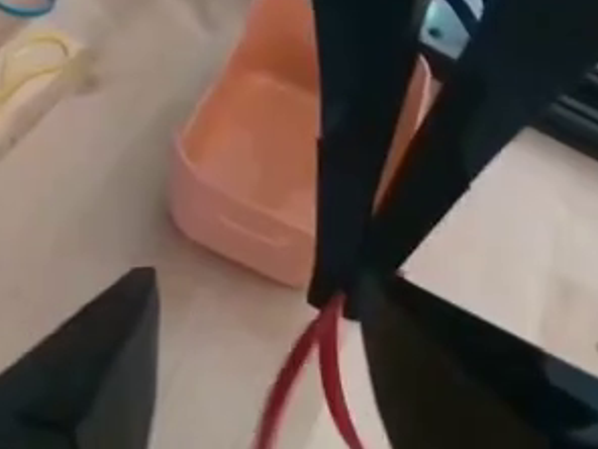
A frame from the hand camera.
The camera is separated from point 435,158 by 4.4 inches.
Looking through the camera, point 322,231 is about 4.7 inches away.
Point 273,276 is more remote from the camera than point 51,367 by 9.6 inches.
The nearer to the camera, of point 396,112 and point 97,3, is point 396,112.
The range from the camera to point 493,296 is 14.5 inches.
